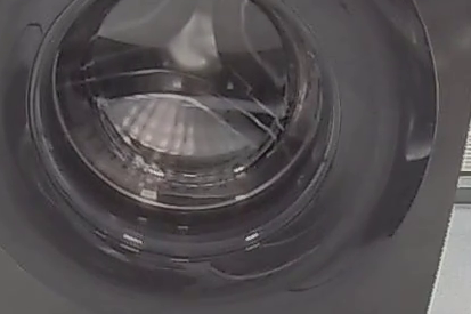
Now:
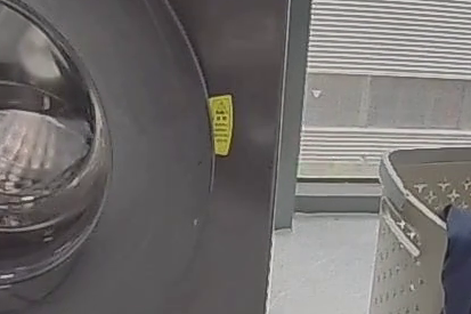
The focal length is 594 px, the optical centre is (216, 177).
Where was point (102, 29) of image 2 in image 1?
[333, 21]
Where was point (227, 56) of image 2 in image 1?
[438, 50]
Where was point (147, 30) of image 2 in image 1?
[375, 24]
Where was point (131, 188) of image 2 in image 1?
[339, 166]
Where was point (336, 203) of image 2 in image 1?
hidden
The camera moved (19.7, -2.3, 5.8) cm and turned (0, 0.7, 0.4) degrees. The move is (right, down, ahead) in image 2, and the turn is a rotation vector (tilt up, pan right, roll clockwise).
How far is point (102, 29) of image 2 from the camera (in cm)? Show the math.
Same point in image 1: (333, 21)
Lens distortion: too large to triangulate
Estimated depth ≈ 47.6 cm
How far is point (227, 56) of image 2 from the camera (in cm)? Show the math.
Same point in image 1: (438, 50)
Lens distortion: too large to triangulate
Estimated depth ≈ 49.1 cm
